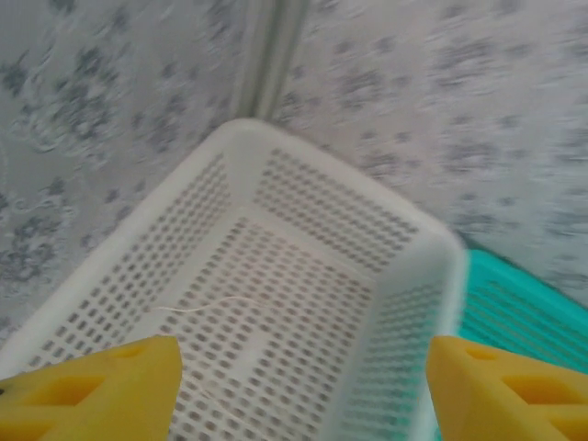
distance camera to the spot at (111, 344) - 29.3 cm
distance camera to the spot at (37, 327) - 21.7 cm
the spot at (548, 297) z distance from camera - 35.0 cm
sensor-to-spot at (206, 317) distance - 34.5 cm
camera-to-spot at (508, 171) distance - 31.5 cm
